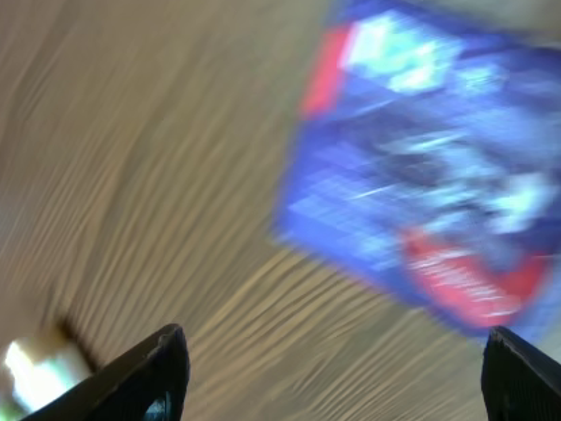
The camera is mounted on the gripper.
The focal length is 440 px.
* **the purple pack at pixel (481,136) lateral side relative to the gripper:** right
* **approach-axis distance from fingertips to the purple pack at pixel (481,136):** 9.1 cm
